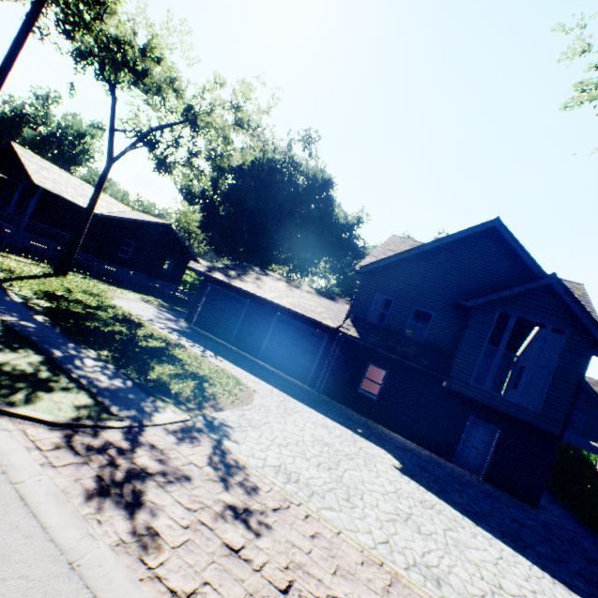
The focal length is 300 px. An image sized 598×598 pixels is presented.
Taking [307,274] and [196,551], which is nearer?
[196,551]

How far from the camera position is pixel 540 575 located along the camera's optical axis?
6886mm

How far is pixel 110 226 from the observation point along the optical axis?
25493mm

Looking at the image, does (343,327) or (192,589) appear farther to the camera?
(343,327)

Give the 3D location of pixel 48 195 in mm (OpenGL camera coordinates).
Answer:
(-24394, 10077, -29246)

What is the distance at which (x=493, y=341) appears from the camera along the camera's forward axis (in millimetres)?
21986

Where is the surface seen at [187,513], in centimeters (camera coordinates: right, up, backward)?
(-157, -301, -424)

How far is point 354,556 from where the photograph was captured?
16.0 feet

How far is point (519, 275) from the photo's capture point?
1386 cm

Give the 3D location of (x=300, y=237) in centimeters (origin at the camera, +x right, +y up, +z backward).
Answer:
(32, 1072, -5172)

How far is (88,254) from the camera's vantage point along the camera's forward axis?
81.5ft

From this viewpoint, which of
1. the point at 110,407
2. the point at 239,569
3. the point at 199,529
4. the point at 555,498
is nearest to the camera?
the point at 239,569

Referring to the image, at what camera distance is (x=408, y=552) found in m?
5.62

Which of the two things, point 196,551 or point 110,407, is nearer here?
point 196,551

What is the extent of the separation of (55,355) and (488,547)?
1123 cm

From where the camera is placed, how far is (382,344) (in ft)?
47.1

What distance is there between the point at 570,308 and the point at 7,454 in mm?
16353

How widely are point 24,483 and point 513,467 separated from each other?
15.8m

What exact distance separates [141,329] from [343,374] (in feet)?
32.3

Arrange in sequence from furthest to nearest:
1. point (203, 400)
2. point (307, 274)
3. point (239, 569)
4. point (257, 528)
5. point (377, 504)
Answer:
1. point (307, 274)
2. point (203, 400)
3. point (377, 504)
4. point (257, 528)
5. point (239, 569)

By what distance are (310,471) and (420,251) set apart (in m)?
12.0

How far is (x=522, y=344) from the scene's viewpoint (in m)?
21.0

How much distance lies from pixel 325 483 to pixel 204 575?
3908 mm
